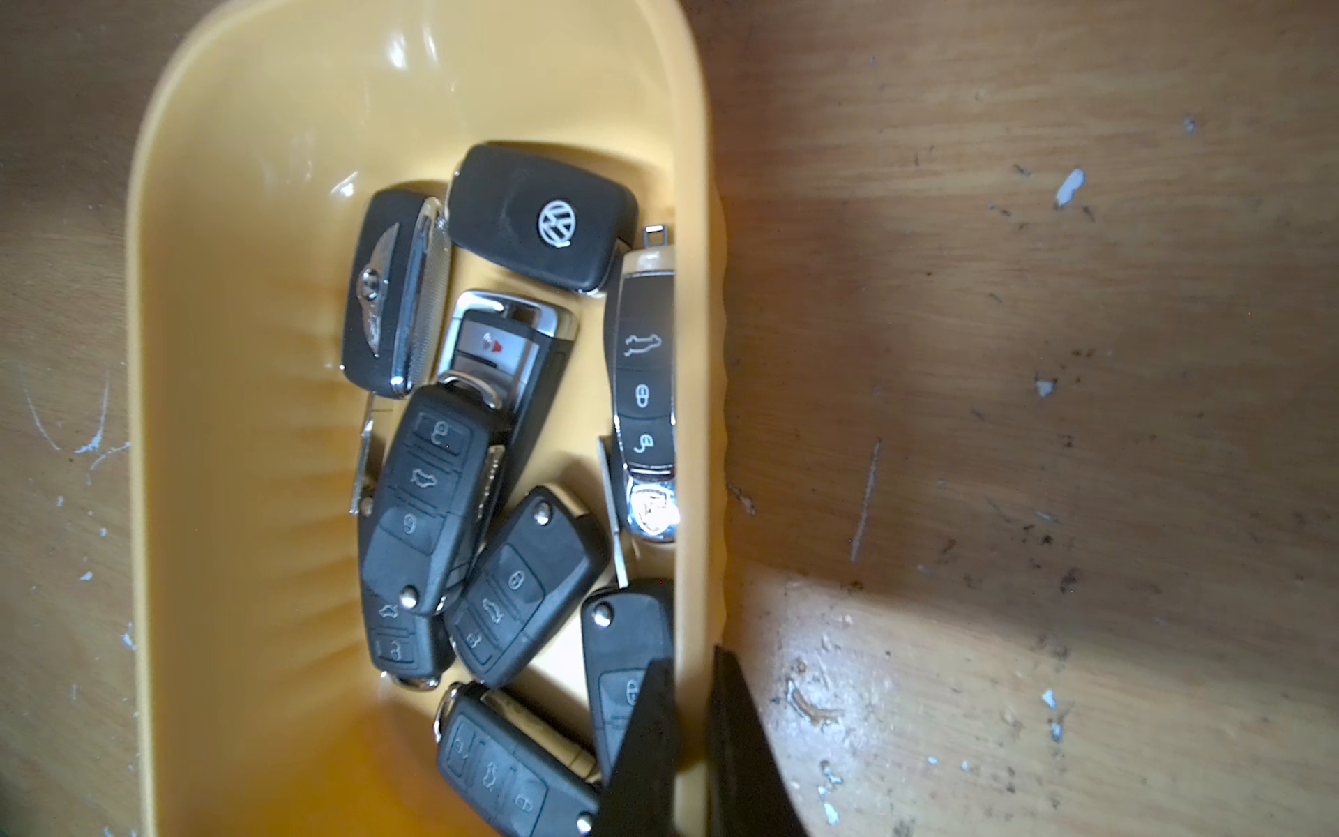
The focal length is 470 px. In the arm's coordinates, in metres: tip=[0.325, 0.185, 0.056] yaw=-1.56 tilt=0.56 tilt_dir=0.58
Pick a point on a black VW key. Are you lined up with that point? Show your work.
Black VW key: at (434, 495)
Where the gripper would land: (731, 596)
Offset right in the image ≈ -0.084 m
Offset up in the image ≈ 0.028 m
Image right, in the arm's axes = (cos(yaw), sin(yaw)) = (cos(-1.56), sin(-1.56)) = (0.011, -1.000)
Image up, in the arm's axes = (-sin(yaw), cos(yaw)) = (1.000, 0.011)
Move = offset right * image right + offset up * image up = -0.084 * (0.011, -1.000) + 0.028 * (1.000, 0.011) = (0.027, 0.084) m
New position = tip + move = (0.325, 0.185) + (0.027, 0.084) = (0.352, 0.269) m
Length of the move = sqrt(0.027^2 + 0.084^2) = 0.088 m
Lined up (within 0.02 m)? 0.088 >= 0.02, so no
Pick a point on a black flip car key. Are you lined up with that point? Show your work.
Black flip car key: at (402, 257)
Where the gripper would land: (731, 596)
Offset right in the image ≈ -0.103 m
Offset up in the image ≈ 0.097 m
Image right, in the arm's axes = (cos(yaw), sin(yaw)) = (cos(-1.56), sin(-1.56)) = (0.011, -1.000)
Image up, in the arm's axes = (-sin(yaw), cos(yaw)) = (1.000, 0.011)
Move = offset right * image right + offset up * image up = -0.103 * (0.011, -1.000) + 0.097 * (1.000, 0.011) = (0.096, 0.104) m
New position = tip + move = (0.325, 0.185) + (0.096, 0.104) = (0.421, 0.289) m
Length of the move = sqrt(0.096^2 + 0.104^2) = 0.142 m
Lined up (within 0.02 m)? 0.142 >= 0.02, so no
